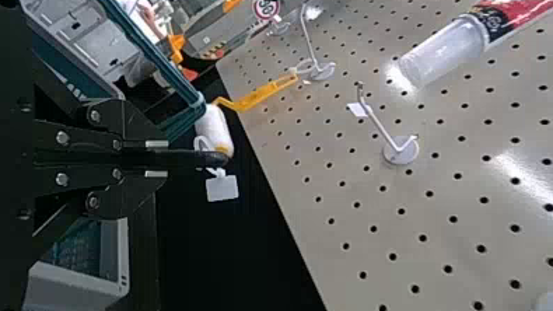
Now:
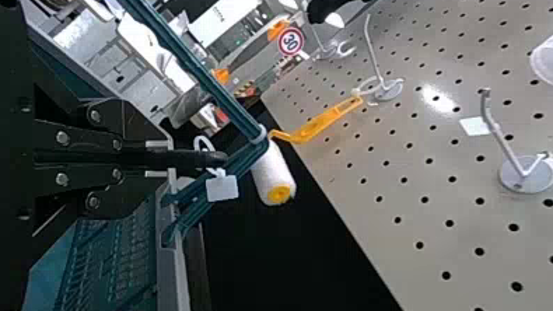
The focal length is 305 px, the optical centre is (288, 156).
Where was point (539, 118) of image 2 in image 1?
[421, 108]
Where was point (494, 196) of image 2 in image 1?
[376, 165]
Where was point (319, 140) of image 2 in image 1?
[259, 110]
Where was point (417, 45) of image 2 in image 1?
[353, 34]
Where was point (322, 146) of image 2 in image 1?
[261, 115]
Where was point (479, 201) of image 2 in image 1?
[366, 168]
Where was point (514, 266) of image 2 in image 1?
[376, 216]
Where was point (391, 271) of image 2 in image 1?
[294, 217]
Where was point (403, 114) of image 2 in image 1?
[329, 94]
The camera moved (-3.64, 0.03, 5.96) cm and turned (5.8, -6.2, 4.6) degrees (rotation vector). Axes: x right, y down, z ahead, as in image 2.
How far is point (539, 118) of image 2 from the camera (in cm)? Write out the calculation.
Match in image 1: (421, 108)
Lens distortion: small
Corrected for the turn = (421, 108) rotated by (-5.8, 6.2, -4.6) degrees = (457, 125)
Disparity in x = 457 - 539 = -82 px
Pixels from centre = 457 - 288 = 169 px
Depth = (focal length × move right - pixels from centre × move ahead) / disparity = (305 × (-3.64) - 169 × 5.96) / (-82) = (-1110.2 - 1007.24) / (-82) = -2117.44 / (-82) = 25.8 cm
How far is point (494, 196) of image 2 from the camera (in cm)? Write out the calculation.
Match in image 1: (376, 165)
Lens distortion: small
Corrected for the turn = (376, 165) rotated by (-5.8, 6.2, -4.6) degrees = (416, 188)
Disparity in x = 416 - 494 = -78 px
Pixels from centre = 416 - 288 = 128 px
Depth = (focal length × move right - pixels from centre × move ahead) / disparity = (305 × (-3.64) - 128 × 5.96) / (-78) = (-1110.2 - 762.88) / (-78) = -1873.08 / (-78) = 24.0 cm
